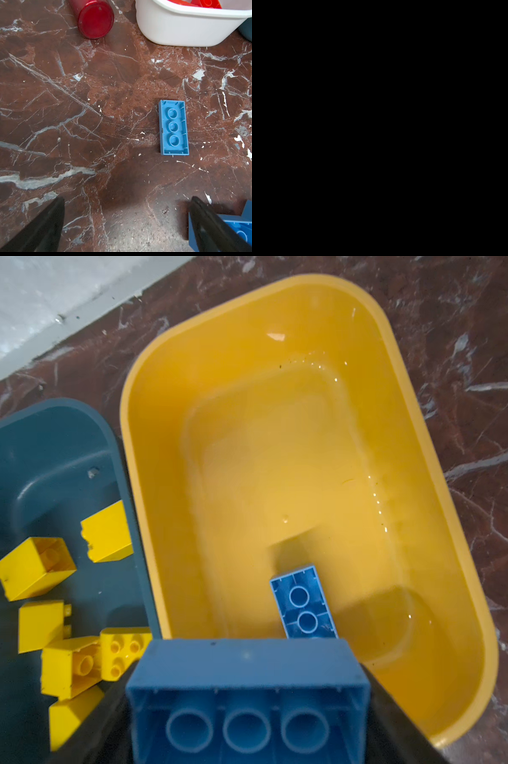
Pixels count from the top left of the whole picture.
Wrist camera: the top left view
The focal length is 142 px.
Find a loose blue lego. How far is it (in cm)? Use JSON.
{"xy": [173, 127], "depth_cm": 17.7}
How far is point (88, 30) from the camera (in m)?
0.18
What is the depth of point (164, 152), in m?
0.17
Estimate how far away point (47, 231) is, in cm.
7.7
